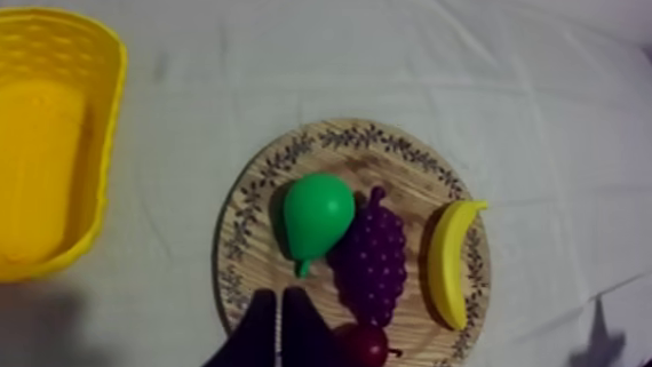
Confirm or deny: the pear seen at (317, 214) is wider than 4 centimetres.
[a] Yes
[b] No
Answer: a
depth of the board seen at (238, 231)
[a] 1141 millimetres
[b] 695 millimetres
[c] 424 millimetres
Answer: c
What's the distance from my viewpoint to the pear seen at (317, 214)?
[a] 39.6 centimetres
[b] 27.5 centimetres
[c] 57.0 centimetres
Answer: a
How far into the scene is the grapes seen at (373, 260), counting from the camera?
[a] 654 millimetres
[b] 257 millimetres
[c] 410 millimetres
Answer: c
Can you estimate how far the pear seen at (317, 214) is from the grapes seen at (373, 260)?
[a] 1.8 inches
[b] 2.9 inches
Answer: b
